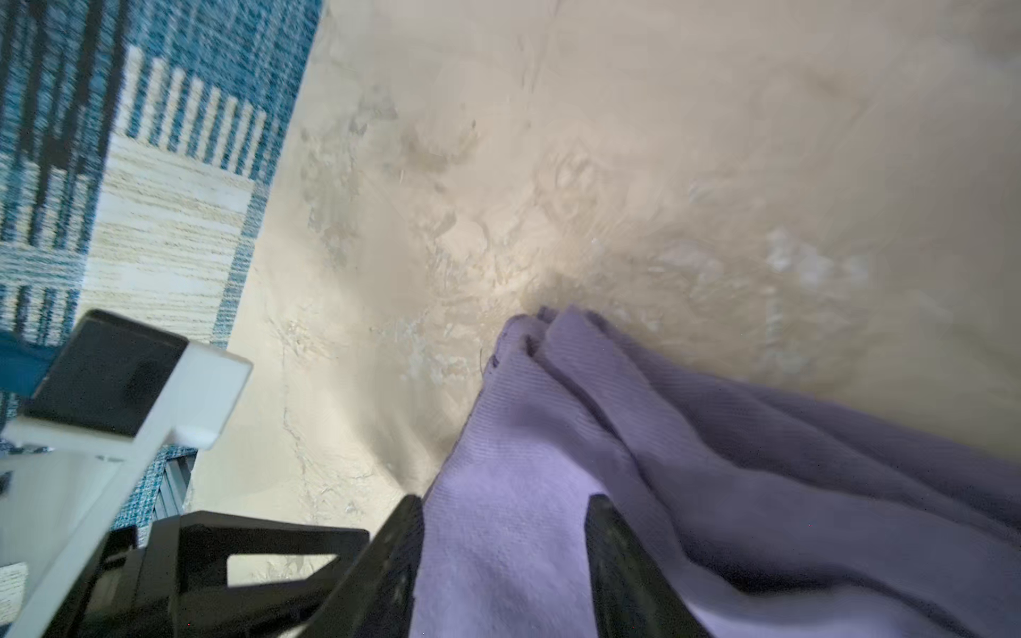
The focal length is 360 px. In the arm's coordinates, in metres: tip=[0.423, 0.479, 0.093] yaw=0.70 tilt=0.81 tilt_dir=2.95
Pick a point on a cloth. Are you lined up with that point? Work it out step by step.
Cloth: pixel (873, 512)
Where the gripper would land, going straight down: (599, 462)
Gap right in the picture ≈ 0.082 m
Gap up in the picture ≈ 0.003 m
Picture right, in the arm's axes = (cos(yaw), sin(yaw)) = (cos(0.70), sin(0.70)) = (0.765, 0.644)
Picture up, in the arm's axes = (-sin(yaw), cos(yaw)) = (-0.644, 0.765)
Move = gap right * picture right + gap up * picture up = 0.082 * (0.765, 0.644) + 0.003 * (-0.644, 0.765) = (0.061, 0.055) m
New position = tip + move = (0.423, 0.479) + (0.061, 0.055) = (0.484, 0.534) m
Distance to move = sqrt(0.061^2 + 0.055^2) = 0.082 m
Lined up (within 0.02 m)? 0.082 >= 0.02, so no
